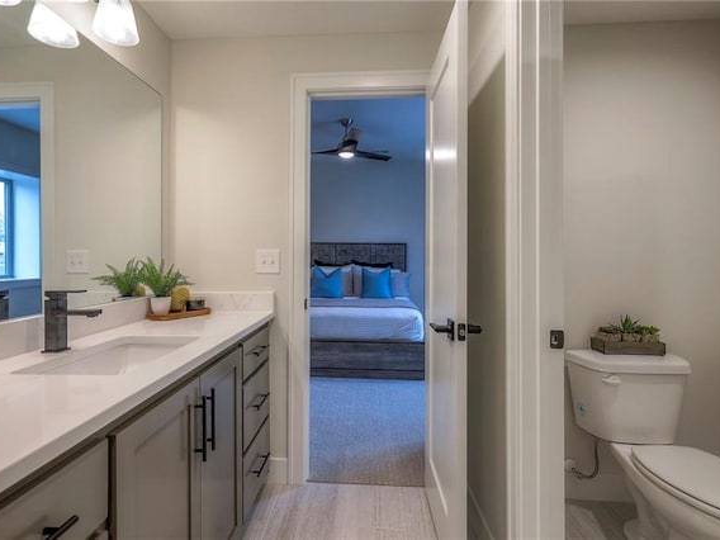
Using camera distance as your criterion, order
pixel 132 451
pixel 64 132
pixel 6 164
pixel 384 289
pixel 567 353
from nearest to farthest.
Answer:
pixel 132 451 → pixel 6 164 → pixel 64 132 → pixel 567 353 → pixel 384 289

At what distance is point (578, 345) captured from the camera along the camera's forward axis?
1919mm

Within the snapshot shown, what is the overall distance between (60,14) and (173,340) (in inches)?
48.9

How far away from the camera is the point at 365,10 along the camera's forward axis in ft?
6.03

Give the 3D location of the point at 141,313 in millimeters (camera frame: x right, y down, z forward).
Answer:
(-1044, 208, 1793)

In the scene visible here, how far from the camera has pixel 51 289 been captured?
4.20 feet

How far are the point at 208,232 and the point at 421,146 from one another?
143 inches

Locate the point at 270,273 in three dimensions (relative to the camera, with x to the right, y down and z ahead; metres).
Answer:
(-0.48, 0.02, 2.05)

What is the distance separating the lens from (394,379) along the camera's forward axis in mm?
3741

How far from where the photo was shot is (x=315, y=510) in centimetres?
181

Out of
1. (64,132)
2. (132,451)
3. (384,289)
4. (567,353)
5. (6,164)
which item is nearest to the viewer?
(132,451)

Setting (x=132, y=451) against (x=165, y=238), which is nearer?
(x=132, y=451)

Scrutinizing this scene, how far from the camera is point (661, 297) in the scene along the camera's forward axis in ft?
6.25

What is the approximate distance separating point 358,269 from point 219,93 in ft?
12.0

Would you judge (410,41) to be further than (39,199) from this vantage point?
Yes

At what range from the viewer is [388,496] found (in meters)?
1.94

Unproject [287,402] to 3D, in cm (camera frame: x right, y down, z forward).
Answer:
(-39, 71, 204)

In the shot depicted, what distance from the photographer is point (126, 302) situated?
1.69 meters

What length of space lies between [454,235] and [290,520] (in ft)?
4.84

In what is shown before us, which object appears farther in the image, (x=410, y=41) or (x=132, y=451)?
(x=410, y=41)

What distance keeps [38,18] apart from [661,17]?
102 inches

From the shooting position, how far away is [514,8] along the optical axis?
1.16 metres

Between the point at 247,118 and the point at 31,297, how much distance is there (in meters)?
1.32
